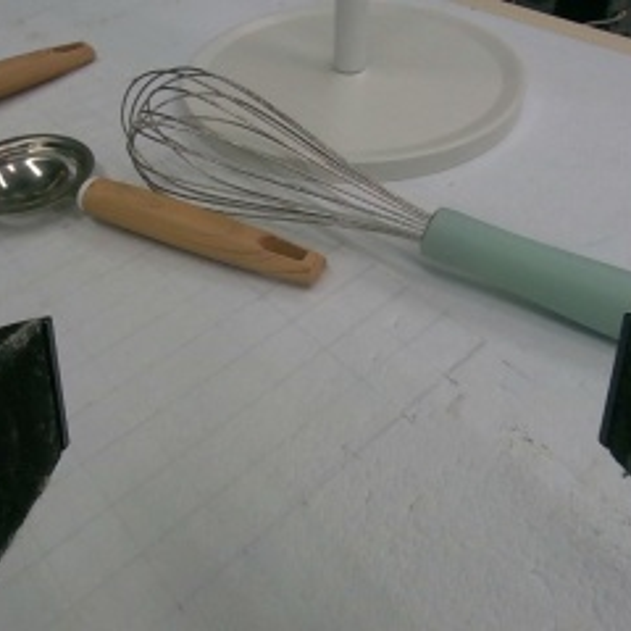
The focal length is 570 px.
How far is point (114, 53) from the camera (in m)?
0.414
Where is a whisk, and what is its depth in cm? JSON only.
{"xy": [222, 151], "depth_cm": 31.4}
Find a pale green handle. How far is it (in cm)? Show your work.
Location: (574, 285)
Opposite edges: (590, 327), (612, 265)
Apparent size = √((612 - 590)² + (327 - 265)²) = 66 px
Physical size ≈ 2.4 cm
Distance from the camera = focal length · physical size / apparent size = 570 · 2.4 / 66 = 20.7 cm
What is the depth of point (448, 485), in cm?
18.2
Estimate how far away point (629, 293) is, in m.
0.205
